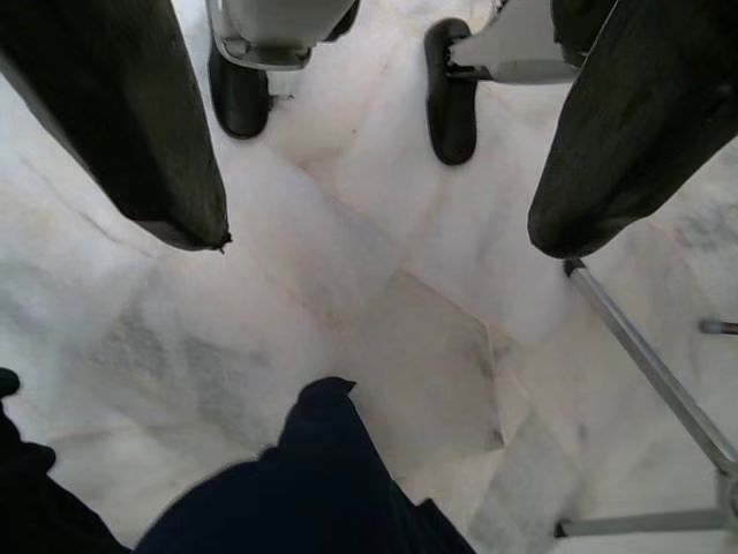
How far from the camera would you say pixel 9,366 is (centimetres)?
approximately 55.9 cm
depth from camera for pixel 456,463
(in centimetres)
approximately 71.4 cm
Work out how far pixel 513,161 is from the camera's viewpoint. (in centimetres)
approximately 68.5 cm
